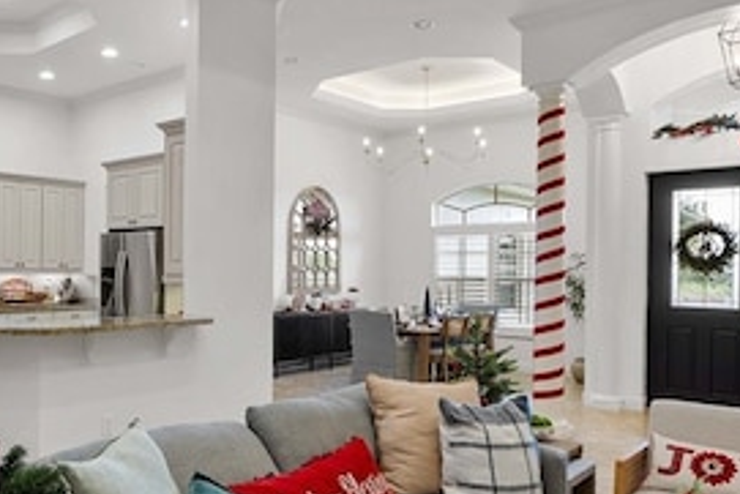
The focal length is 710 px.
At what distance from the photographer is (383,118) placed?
10.3 meters

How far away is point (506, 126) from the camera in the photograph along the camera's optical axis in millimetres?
10176

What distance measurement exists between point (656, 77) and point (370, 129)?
393 centimetres

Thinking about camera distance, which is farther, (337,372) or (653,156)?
(337,372)

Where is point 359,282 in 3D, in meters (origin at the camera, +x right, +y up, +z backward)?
(-0.26, -0.53, -10.59)

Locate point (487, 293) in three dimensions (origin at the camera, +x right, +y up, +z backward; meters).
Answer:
(1.46, -0.67, -10.55)

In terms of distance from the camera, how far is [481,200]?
10.7m

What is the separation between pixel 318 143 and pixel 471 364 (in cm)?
662

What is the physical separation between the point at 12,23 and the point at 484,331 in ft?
17.1

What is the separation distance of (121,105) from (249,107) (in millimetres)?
3728

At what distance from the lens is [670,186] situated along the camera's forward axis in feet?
25.9

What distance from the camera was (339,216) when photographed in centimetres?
1029

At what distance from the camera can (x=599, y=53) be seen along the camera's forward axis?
19.6ft

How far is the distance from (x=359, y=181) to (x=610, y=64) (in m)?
4.91

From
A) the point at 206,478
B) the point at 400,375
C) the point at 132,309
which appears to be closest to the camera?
the point at 206,478

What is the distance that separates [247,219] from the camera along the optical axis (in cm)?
490

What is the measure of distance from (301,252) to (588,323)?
3659mm

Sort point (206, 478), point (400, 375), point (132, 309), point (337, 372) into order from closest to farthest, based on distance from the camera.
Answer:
point (206, 478) < point (132, 309) < point (400, 375) < point (337, 372)

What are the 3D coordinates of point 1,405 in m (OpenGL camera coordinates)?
(-2.04, -0.88, -3.57)

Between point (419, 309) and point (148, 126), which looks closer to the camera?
point (148, 126)

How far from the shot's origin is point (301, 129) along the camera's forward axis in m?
9.59

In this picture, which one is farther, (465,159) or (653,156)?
(465,159)

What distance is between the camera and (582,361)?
28.1ft
